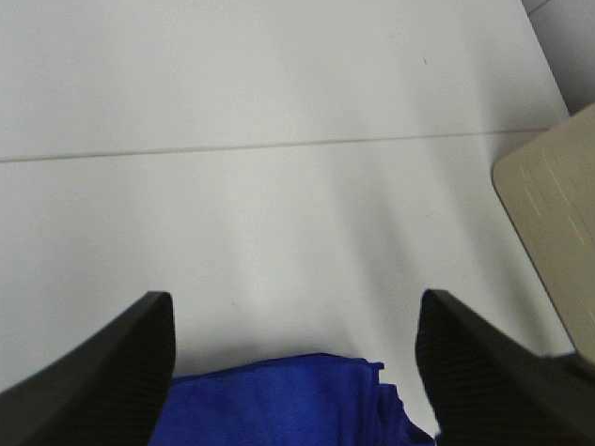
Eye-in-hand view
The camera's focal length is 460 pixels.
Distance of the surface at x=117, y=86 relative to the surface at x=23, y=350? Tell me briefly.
20.0 cm

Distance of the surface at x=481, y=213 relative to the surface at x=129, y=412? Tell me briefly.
46.7 cm

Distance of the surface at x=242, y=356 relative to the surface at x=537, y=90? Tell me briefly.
52.4 cm

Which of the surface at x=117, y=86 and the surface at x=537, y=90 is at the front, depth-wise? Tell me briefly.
Should be the surface at x=117, y=86.

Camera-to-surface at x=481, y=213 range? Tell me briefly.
49.7 cm or so.

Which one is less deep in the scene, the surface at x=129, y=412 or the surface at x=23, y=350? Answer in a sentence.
The closer one is the surface at x=129, y=412.

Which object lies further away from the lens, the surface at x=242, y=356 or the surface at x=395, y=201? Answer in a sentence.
My answer is the surface at x=395, y=201.

